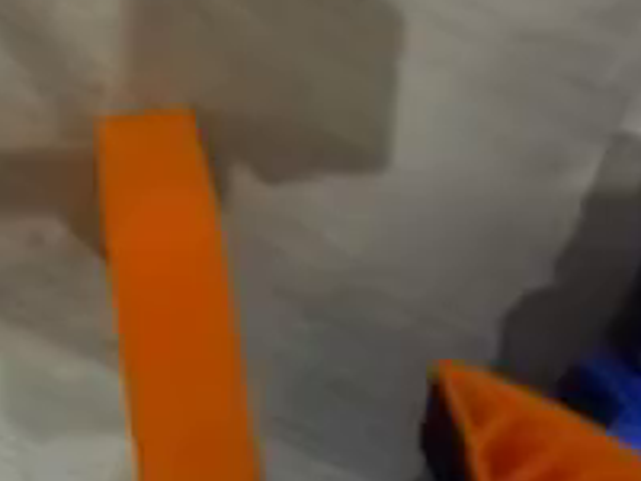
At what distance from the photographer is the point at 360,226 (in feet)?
0.878

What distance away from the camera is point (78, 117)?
0.243 m

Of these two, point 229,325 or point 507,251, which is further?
point 507,251

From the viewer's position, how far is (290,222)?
0.865 ft

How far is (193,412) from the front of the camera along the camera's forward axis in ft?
0.610

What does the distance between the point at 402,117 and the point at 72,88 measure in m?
0.070

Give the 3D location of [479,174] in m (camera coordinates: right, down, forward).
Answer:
(0.034, -0.014, 0.269)

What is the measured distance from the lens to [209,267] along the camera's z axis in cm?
20.0

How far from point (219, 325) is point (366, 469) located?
0.380 ft

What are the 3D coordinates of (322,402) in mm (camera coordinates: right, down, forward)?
(0, 39, 286)

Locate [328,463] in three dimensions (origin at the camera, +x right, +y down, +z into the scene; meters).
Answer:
(0.002, 0.056, 0.294)

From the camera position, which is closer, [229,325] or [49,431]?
[229,325]

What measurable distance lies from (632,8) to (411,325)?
82 millimetres

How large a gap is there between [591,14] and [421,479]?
118 millimetres

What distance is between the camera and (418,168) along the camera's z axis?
0.265 metres

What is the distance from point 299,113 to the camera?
25.4 cm

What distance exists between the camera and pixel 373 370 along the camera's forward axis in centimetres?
28.5

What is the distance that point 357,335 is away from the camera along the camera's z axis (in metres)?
0.280

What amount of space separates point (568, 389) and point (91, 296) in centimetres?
10.9

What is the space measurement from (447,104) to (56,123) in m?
0.083
